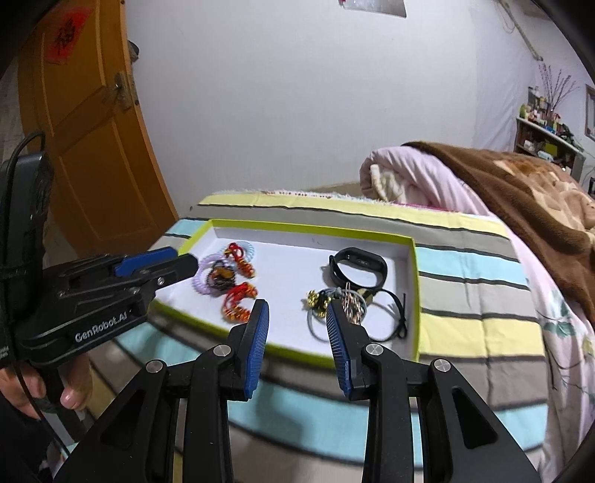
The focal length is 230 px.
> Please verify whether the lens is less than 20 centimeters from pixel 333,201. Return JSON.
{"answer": false}
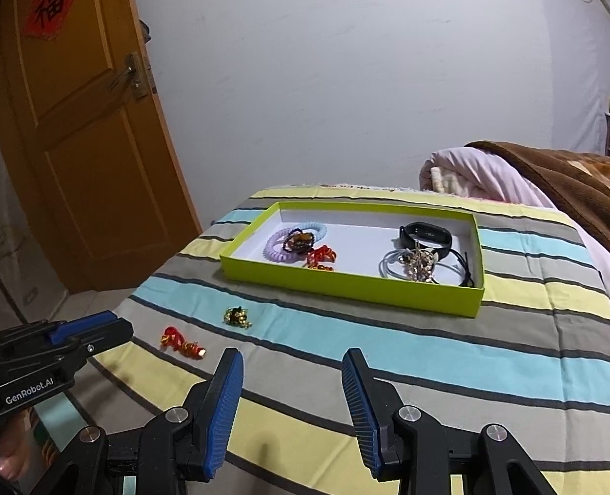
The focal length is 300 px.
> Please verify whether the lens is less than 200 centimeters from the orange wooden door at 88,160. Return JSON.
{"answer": true}
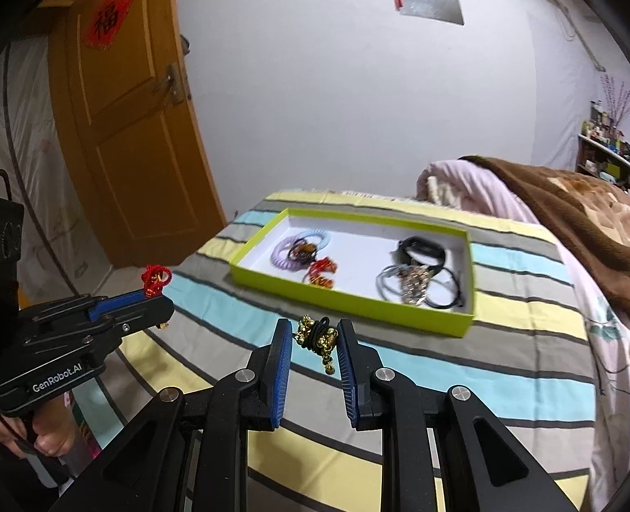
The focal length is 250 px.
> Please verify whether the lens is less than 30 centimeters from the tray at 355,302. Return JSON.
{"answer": true}
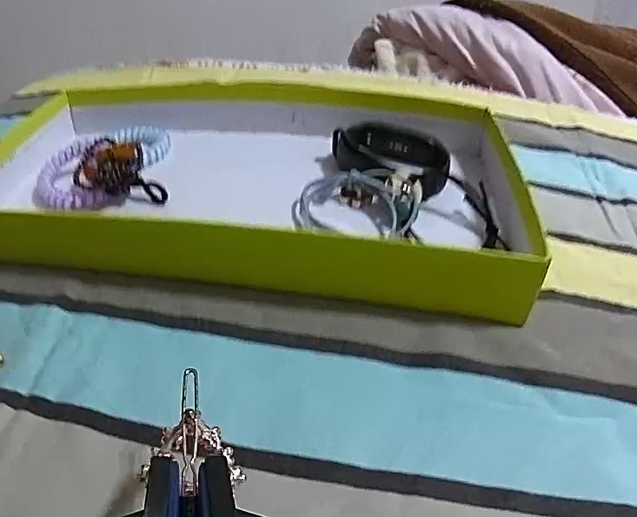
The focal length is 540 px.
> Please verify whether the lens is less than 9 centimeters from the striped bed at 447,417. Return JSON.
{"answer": false}
